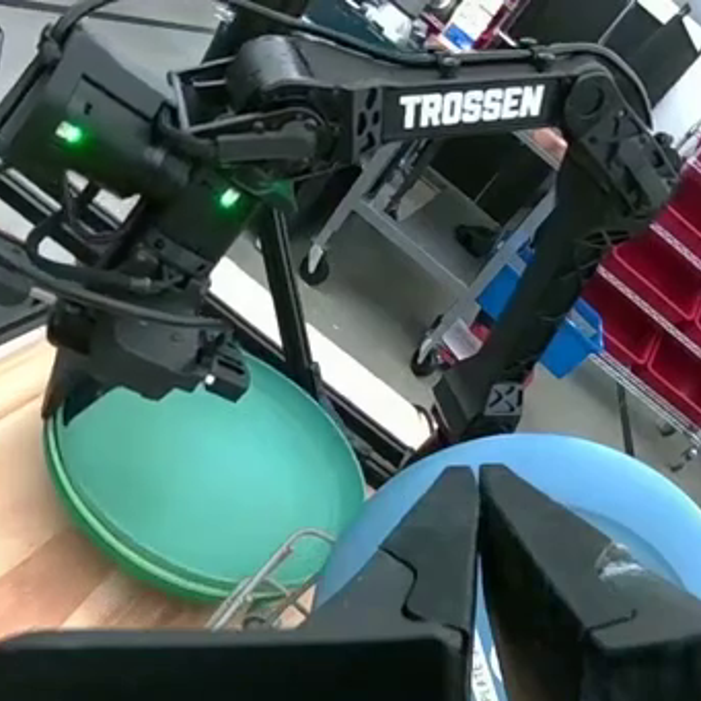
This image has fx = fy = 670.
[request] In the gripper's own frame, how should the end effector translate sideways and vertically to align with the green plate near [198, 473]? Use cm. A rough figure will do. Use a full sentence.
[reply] The alignment correction needed for the green plate near [198, 473] in the gripper's frame is 17 centimetres left and 20 centimetres down.
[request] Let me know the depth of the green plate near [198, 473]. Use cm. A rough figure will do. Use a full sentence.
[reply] From the viewpoint of this photo, the green plate is 52 centimetres away.
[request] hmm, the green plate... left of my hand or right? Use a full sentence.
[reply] From the hand's current position, the green plate is to the left.
